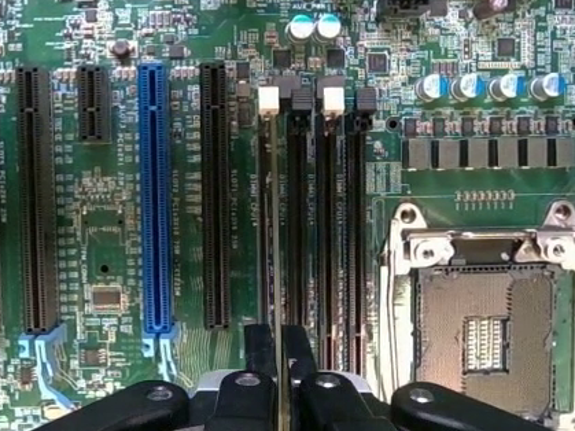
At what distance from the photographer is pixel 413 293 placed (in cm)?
19.9

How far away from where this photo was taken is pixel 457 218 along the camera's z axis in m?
0.199

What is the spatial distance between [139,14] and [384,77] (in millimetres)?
89

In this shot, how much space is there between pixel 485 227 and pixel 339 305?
59 mm

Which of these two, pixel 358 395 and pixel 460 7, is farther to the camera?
pixel 460 7

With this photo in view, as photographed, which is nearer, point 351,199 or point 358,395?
point 358,395

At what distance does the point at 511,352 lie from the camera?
205mm

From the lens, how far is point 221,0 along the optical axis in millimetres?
183

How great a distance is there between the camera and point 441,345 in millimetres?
201

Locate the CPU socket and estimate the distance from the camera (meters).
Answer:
[482, 334], 0.203 meters

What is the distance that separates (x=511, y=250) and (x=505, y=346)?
35 millimetres

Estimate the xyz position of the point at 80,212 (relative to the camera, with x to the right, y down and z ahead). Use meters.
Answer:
(-0.073, -0.001, 0.184)

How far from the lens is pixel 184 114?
0.185 metres

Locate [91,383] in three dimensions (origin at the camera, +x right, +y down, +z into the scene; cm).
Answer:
(-7.0, 6.0, 19.0)

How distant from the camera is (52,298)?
0.182 metres

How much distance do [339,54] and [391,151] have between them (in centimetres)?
3.9

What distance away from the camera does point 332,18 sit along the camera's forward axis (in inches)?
7.07

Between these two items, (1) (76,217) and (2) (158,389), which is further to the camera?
(1) (76,217)
